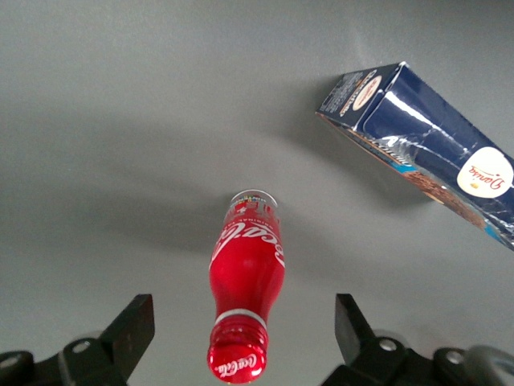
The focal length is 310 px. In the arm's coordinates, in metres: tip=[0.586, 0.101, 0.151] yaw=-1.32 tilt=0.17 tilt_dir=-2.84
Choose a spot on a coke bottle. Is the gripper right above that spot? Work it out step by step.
Coke bottle: at (246, 260)
Going straight down, the gripper lands at: (244, 265)
Offset right in the image ≈ 0.001 m
Offset up in the image ≈ 0.000 m
Image right, in the arm's axes = (cos(yaw), sin(yaw)) = (cos(-1.32), sin(-1.32)) = (0.248, -0.969)
Image up, in the arm's axes = (-sin(yaw), cos(yaw)) = (0.969, 0.248)
Move = offset right * image right + offset up * image up = 0.001 * (0.248, -0.969) + 0.000 * (0.969, 0.248) = (0.000, -0.001) m
New position = tip + move = (0.586, 0.101) + (0.000, -0.001) = (0.586, 0.100) m
Length of the move = sqrt(0.000^2 + (-0.001)^2) = 0.001 m
Lined up (within 0.02 m)? 0.001 < 0.02, so yes
